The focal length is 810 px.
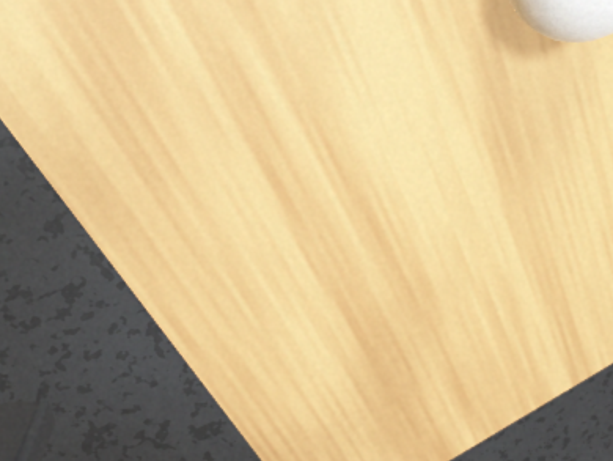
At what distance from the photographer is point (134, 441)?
0.284 m

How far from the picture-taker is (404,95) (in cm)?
25.1

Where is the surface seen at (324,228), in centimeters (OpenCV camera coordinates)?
(0.6, 0.0, 26.5)

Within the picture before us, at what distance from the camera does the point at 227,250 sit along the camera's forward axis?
0.259 metres

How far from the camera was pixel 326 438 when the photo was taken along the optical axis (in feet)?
1.015

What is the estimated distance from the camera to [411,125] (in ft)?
0.841

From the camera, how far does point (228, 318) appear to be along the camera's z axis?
0.271 meters

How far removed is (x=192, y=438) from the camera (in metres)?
0.290

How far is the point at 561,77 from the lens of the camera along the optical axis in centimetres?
26.4

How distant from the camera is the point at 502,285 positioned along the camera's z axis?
29.9cm
